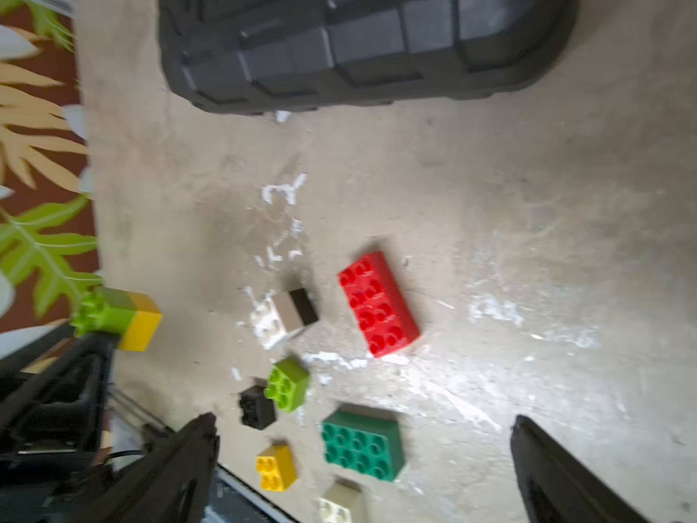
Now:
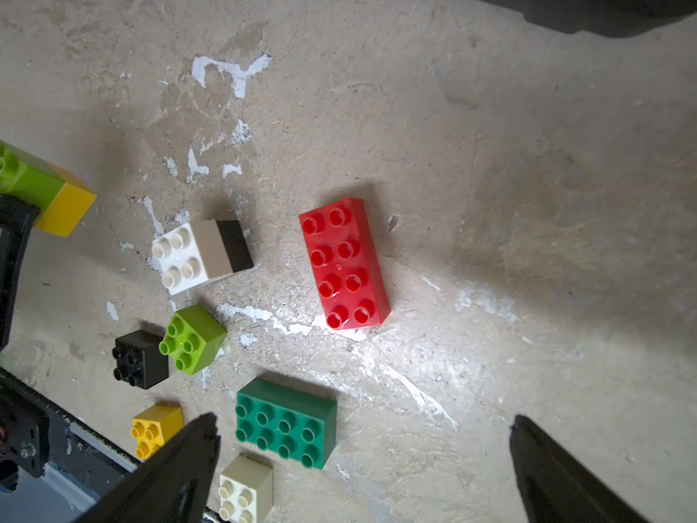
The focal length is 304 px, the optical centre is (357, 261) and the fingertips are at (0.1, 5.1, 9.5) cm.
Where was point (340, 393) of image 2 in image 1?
[399, 413]
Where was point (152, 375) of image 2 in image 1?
[264, 418]
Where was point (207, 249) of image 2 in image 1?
[284, 312]
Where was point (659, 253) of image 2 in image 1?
[627, 234]
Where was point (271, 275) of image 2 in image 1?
[332, 324]
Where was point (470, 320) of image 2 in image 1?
[484, 328]
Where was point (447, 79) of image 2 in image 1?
[418, 151]
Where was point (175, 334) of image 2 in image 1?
[275, 381]
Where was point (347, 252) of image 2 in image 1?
[372, 293]
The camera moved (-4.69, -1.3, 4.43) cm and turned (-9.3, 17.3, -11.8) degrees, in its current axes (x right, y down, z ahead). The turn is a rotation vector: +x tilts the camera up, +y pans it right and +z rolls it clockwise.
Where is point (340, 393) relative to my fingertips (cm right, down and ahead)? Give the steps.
Same point in image 1: (399, 413)
Lens distortion: small
Corrected for the turn = (399, 413) rotated by (9.3, -17.3, 11.8) degrees = (281, 353)
Shift in x = 281 - 340 = -59 px
Pixels from centre = 281 - 357 = -76 px
Depth = (focal length · move right - pixels from centre · move ahead) / shift = (304 · (-4.69) - (-76) · 4.43) / (-59) = (-1425.76 - (-336.68)) / (-59) = -1089.08 / (-59) = 18.5 cm
Right of the camera ≈ -1.0 cm
Down from the camera ≈ 7.5 cm
Offset = (right, down, depth) - fingertips = (-1.0, 7.5, 18.5) - (0.1, 5.1, 9.5) = (-1.1, 2.4, 9.0) cm
Between the fingers? no
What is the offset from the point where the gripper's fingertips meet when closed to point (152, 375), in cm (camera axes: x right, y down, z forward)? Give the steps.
Same point in image 1: (264, 418)
Lens distortion: small, but non-square pixels can throw off triangulation
Depth ≈ 23.4 cm
Right of the camera ≈ -15.8 cm
Down from the camera ≈ 8.2 cm
Offset = (right, down, depth) - fingertips = (-15.8, 8.2, 23.4) - (0.1, 5.1, 9.5) = (-15.9, 3.1, 13.9) cm
Between the fingers? no
